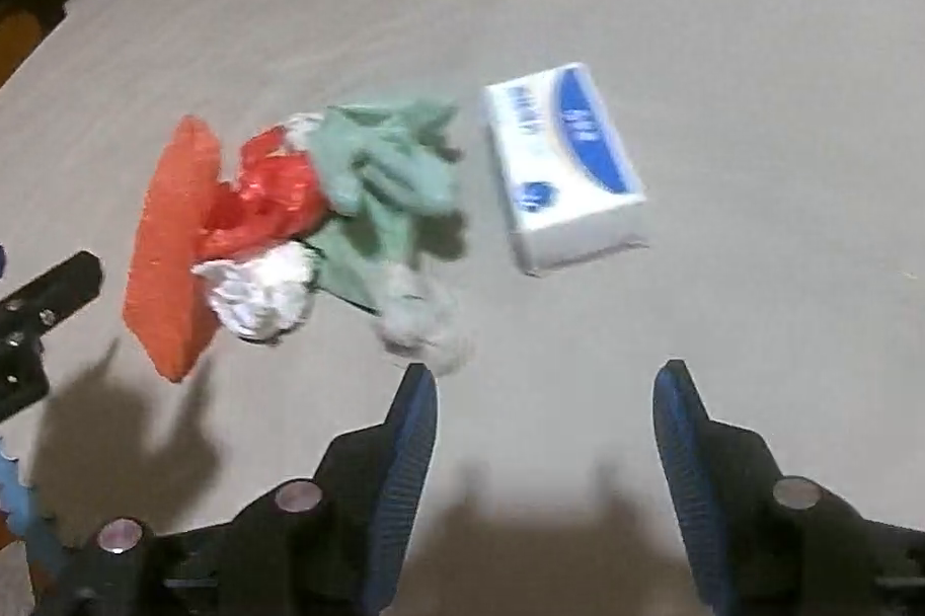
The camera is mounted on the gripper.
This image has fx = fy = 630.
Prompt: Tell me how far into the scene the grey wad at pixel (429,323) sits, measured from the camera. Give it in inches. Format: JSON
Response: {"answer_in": 10.0}

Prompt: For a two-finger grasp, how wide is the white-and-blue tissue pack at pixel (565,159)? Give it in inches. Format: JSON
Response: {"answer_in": 2.2}

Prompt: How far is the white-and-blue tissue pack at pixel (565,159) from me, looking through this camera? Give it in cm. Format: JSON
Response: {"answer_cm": 28.0}

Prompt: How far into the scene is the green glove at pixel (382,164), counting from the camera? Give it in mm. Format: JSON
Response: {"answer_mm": 279}

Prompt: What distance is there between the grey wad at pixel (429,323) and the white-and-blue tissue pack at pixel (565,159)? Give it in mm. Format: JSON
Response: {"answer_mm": 94}

